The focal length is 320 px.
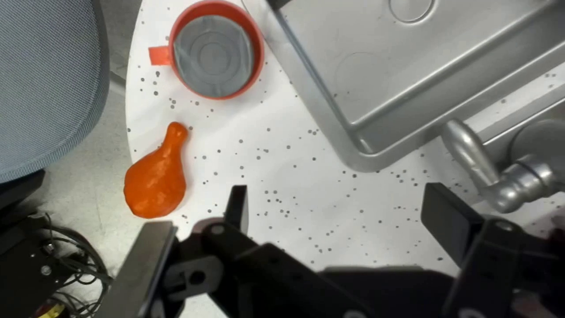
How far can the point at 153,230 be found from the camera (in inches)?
4.26

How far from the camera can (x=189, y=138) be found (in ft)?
0.81

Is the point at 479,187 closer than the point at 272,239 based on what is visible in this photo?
Yes

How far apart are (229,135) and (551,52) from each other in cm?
23.2

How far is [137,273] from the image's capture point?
8.7 centimetres

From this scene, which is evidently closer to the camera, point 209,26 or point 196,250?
point 196,250

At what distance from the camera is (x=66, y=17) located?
1.071ft

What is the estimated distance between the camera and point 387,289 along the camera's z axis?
8.6 centimetres

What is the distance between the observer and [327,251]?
0.27 m

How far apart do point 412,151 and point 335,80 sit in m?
0.10

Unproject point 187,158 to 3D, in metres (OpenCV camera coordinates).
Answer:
(-0.074, 0.000, 0.252)

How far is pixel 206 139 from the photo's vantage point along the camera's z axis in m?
0.25

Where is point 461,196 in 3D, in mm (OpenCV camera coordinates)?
(139, 29, 251)

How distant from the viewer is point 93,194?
2.716 feet

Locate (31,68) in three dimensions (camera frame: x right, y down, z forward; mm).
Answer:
(-258, -93, 333)

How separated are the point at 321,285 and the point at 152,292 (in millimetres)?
42

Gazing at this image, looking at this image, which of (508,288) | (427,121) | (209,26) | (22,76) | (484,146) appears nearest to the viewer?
(508,288)

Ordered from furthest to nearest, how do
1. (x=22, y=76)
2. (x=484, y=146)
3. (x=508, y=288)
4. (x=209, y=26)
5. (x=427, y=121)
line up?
(x=22, y=76) > (x=427, y=121) > (x=484, y=146) > (x=209, y=26) > (x=508, y=288)

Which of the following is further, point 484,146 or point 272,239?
point 272,239

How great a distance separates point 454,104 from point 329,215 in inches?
5.03

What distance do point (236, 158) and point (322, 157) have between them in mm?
66

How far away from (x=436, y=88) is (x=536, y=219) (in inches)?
5.01

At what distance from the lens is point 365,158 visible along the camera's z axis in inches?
9.56
